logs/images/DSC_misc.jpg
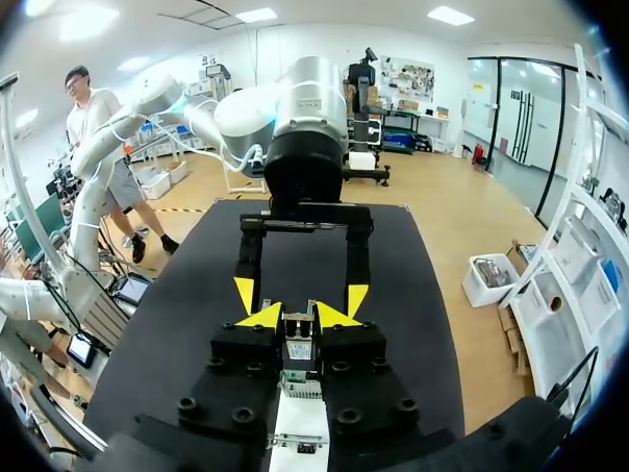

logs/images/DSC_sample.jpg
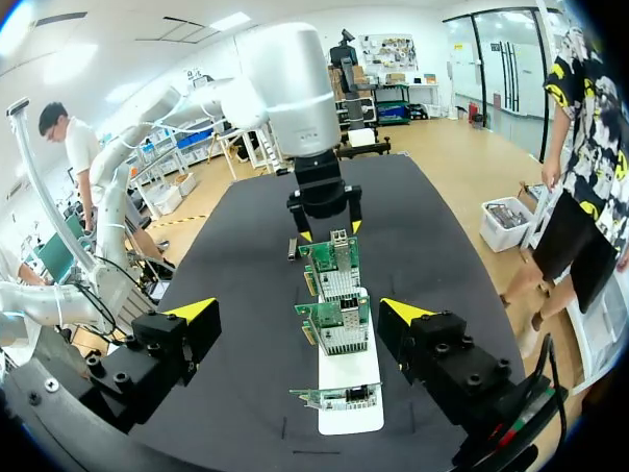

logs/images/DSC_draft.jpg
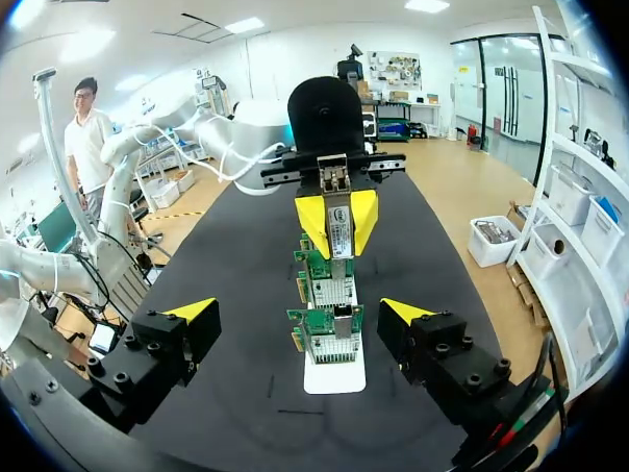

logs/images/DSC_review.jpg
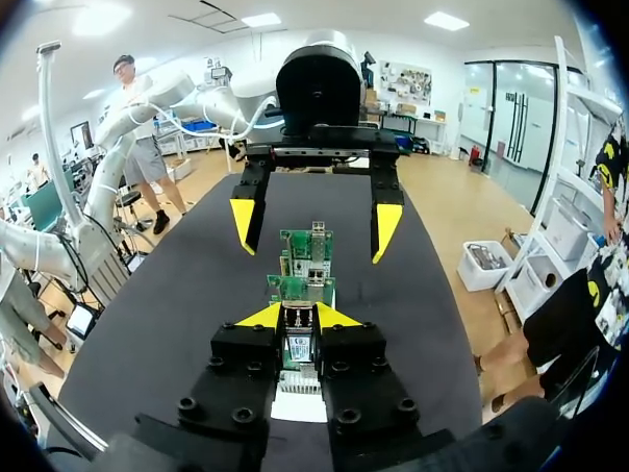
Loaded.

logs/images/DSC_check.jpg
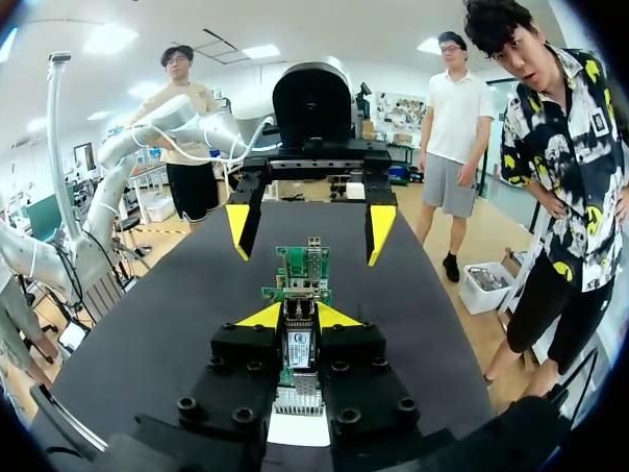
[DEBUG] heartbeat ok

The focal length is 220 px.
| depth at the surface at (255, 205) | 17.7 cm |
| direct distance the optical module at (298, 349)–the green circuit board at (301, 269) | 16.9 cm |
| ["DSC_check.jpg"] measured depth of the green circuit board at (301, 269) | 27.6 cm |
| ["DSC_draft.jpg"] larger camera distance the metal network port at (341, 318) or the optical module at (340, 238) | the metal network port |
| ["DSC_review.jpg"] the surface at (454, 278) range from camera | 128.4 cm |
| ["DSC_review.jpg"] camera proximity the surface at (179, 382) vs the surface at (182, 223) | the surface at (179, 382) |
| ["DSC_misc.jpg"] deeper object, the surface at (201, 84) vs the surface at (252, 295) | the surface at (201, 84) |
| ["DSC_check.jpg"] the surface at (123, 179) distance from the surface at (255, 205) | 82.8 cm |
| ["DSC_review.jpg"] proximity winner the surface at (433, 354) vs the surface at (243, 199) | the surface at (243, 199) |
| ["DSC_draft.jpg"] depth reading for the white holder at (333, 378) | 24.1 cm |
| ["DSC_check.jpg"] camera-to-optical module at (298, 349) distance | 10.8 cm |
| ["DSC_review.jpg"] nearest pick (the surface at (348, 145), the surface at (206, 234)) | the surface at (348, 145) |
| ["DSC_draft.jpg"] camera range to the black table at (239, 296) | 38.1 cm |
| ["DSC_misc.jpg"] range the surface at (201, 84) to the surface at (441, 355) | 437.8 cm |
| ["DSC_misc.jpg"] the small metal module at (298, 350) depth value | 11.0 cm |
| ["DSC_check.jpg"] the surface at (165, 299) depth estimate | 36.3 cm |
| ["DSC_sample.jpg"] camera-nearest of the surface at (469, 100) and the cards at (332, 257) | the cards at (332, 257) |
